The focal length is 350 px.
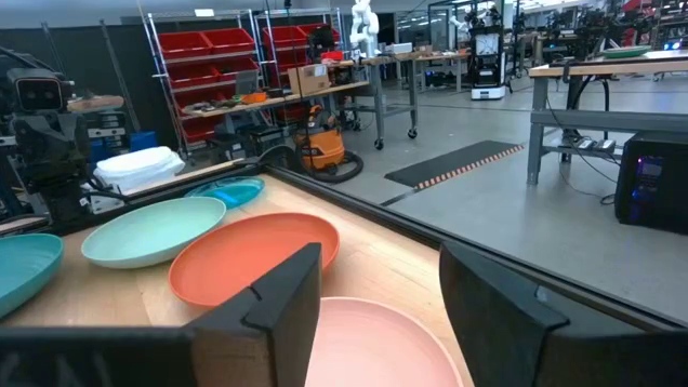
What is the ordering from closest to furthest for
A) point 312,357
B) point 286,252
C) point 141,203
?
point 312,357 < point 286,252 < point 141,203

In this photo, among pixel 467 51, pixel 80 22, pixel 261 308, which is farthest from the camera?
pixel 467 51

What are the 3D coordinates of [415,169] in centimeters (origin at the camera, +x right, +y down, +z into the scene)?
(62.5, -21.1, 309.9)

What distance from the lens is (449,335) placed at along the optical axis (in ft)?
0.975

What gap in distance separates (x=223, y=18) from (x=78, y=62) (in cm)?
156.0

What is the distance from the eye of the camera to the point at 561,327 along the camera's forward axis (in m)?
0.059

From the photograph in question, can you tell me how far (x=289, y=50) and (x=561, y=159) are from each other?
10.683 feet

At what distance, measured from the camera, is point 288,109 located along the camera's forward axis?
3.552 metres

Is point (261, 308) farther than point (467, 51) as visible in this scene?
No

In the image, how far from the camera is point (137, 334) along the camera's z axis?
36mm

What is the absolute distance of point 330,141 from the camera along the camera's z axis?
3.325 meters

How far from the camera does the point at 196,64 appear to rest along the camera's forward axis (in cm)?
398.9

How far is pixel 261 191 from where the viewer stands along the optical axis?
65.9 cm

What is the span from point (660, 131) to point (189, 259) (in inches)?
98.62

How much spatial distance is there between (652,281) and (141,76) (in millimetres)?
4429

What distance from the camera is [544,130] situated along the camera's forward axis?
2.667 metres

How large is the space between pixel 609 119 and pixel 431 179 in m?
1.208

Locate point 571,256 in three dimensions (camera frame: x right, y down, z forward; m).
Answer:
(1.126, 0.313, 1.743)

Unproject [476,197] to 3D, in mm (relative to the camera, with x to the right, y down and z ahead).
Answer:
(917, 26, 2458)

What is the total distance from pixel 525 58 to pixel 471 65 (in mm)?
886

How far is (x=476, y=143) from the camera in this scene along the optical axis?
11.786ft

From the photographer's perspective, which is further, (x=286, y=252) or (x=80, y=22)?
(x=80, y=22)

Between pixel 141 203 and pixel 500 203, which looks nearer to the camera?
pixel 141 203
